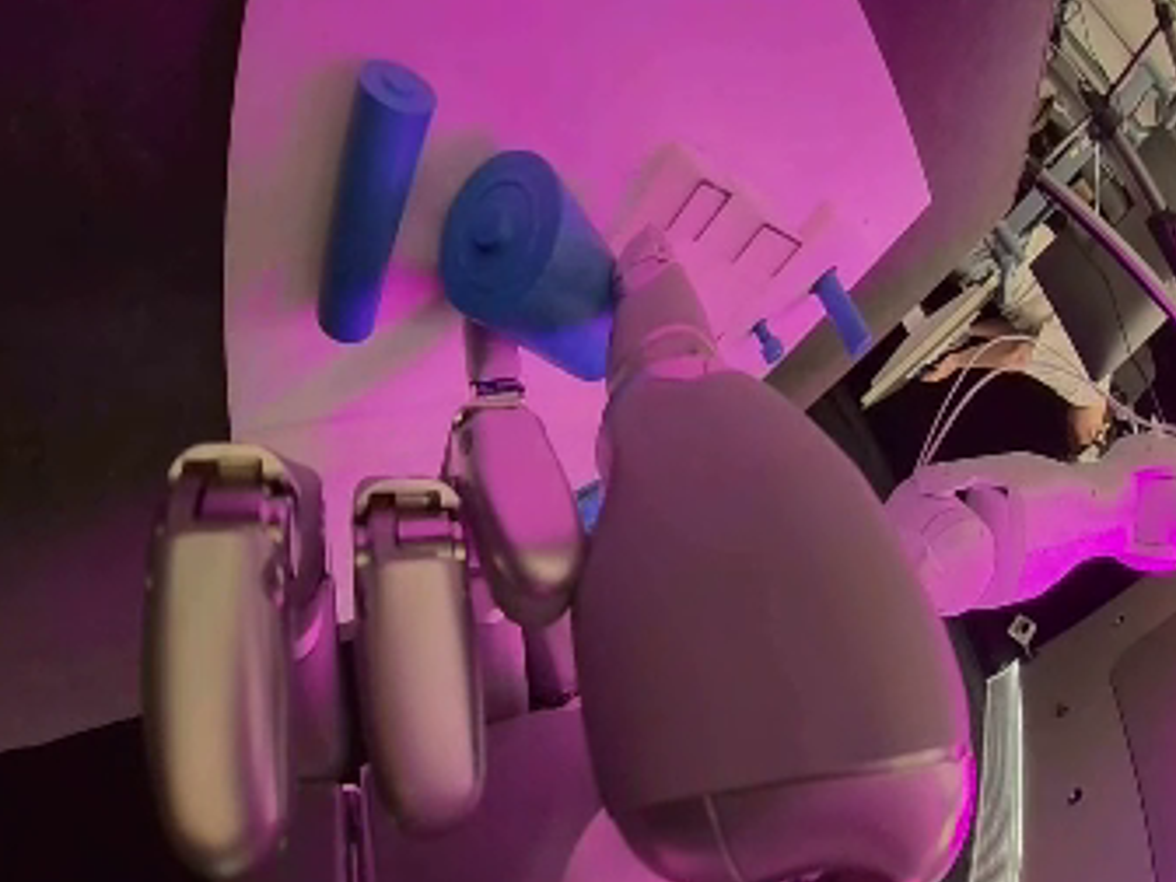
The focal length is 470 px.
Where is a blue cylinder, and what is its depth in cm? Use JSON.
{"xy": [376, 197], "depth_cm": 8.3}
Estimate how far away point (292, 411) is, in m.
0.125
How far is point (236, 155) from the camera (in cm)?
6.7
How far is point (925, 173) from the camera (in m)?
0.252
